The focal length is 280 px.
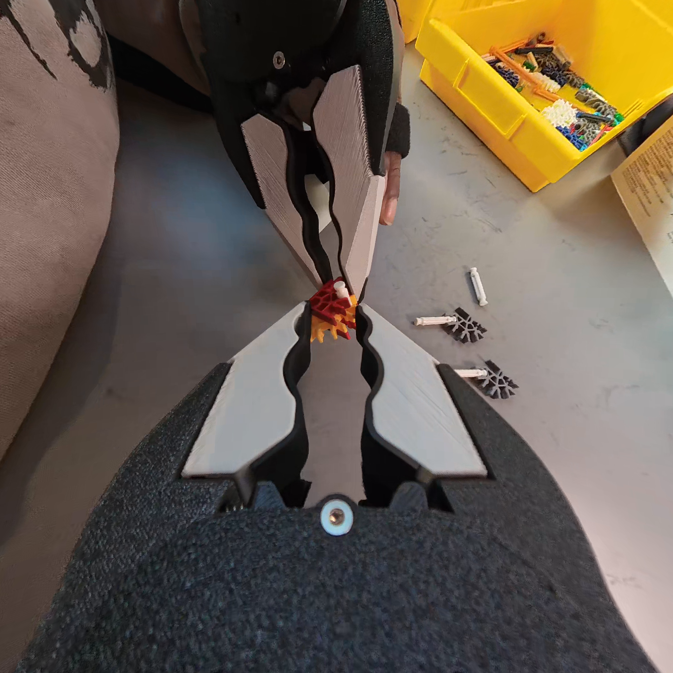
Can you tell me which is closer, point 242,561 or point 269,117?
point 242,561

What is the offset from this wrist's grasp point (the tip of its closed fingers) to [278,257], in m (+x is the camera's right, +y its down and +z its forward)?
(-0.043, -0.044, 0.055)

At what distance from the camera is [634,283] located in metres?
0.288

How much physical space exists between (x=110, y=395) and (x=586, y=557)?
19.9 centimetres

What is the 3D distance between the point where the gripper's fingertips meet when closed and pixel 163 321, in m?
0.109

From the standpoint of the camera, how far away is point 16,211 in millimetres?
130

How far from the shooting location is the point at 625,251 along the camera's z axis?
303mm

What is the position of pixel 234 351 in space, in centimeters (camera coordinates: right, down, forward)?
(-6.4, 0.9, 17.8)

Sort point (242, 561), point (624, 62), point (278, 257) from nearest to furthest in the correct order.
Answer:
point (242, 561) → point (278, 257) → point (624, 62)

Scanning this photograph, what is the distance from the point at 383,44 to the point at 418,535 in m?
0.158

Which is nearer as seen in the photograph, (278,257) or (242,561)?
(242,561)

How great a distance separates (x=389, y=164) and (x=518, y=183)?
0.229m

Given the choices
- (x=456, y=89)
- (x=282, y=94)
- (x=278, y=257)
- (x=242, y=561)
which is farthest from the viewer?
(x=456, y=89)

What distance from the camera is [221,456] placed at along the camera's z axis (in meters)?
0.066

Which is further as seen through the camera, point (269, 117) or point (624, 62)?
point (624, 62)

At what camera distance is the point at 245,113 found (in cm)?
13.9

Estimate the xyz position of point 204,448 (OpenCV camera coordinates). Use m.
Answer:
(-0.032, 0.027, 0.068)

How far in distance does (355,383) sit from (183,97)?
0.271m

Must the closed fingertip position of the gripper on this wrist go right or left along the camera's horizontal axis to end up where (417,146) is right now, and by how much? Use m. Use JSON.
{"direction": "right", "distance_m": 0.082}

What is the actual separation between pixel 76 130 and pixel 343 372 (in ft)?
0.691

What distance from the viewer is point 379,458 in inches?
2.82

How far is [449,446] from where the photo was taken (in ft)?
0.226

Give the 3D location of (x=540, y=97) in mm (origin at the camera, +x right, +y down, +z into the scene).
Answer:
(260, -305, 360)

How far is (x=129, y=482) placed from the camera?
0.061m

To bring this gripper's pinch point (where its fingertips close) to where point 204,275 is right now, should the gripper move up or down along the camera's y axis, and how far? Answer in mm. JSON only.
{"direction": "up", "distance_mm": 27}

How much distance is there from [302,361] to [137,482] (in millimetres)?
60

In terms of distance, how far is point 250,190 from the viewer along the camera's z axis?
0.154 metres
